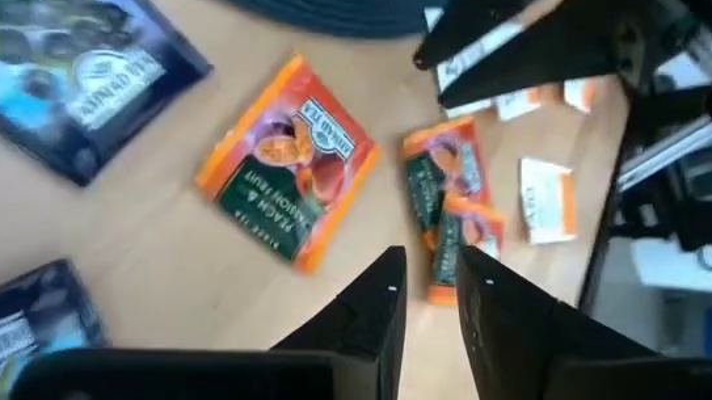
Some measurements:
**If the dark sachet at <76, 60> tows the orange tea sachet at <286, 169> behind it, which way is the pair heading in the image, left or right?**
left

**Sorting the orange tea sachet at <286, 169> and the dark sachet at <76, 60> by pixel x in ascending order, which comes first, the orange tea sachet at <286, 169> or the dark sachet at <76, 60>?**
the dark sachet

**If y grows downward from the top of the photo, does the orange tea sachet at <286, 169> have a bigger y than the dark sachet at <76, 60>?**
yes

